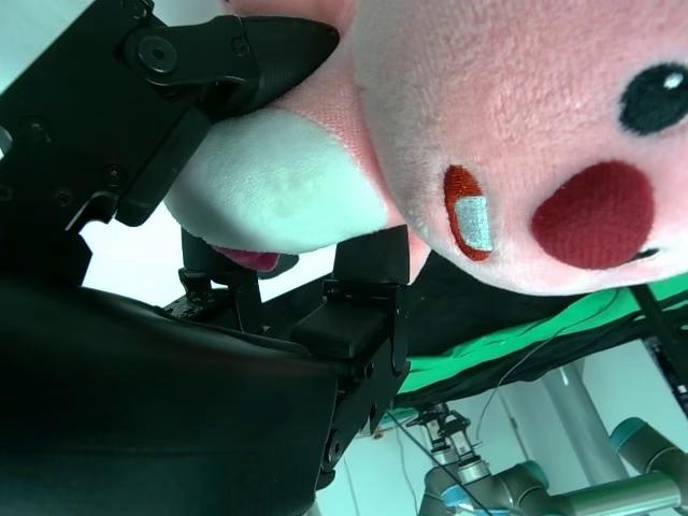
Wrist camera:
<question>From this vantage point, how far off is pixel <178, 17>? Give it in m.</question>
<answer>0.195</answer>
<question>is pixel <172, 270> behind pixel <254, 65> depth-wise</question>
<answer>Yep</answer>
<question>Pixel <34, 80> or pixel <462, 305>, farther from camera?</question>
<answer>pixel <462, 305></answer>
<question>So how far is pixel <254, 65> from pixel <34, 80>? Give it in m.</question>
<answer>0.035</answer>
<question>I'd like the distance from the camera to pixel <99, 427>. Give it in m.</question>
<answer>0.055</answer>
